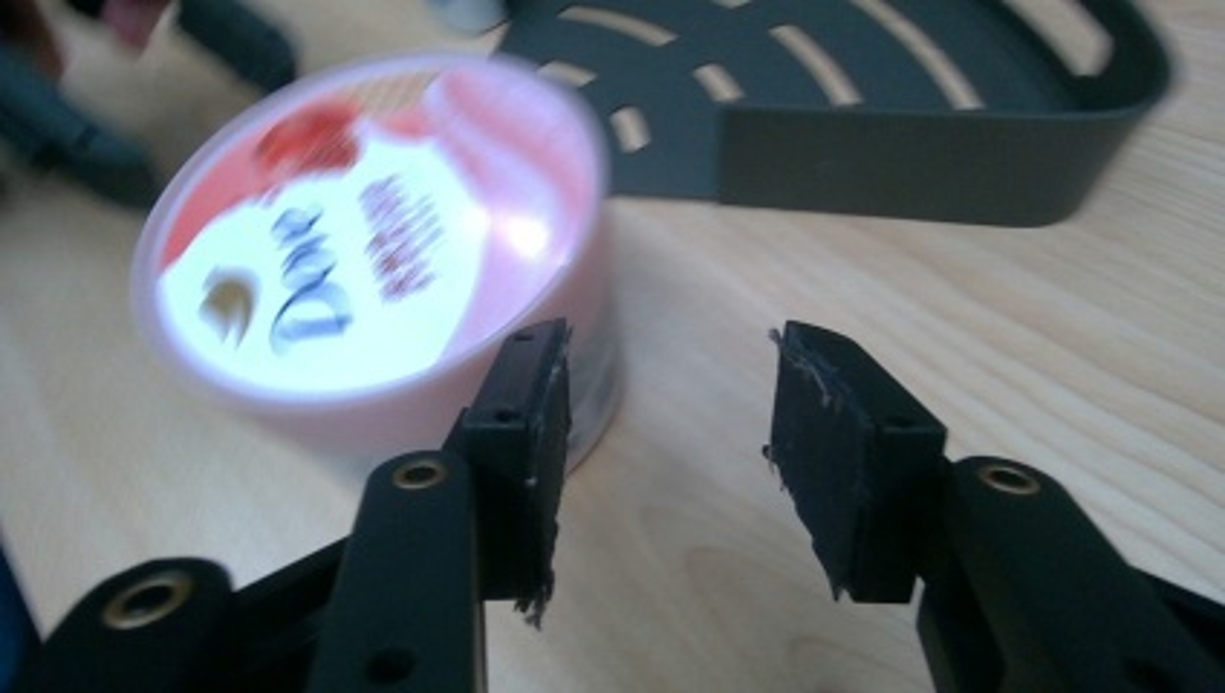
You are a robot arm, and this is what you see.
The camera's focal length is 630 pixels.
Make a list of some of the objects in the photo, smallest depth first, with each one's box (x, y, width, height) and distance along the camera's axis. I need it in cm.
1. pink round container: [133, 55, 488, 410]; 11.6 cm
2. dark gray plastic basket: [500, 0, 670, 225]; 16.6 cm

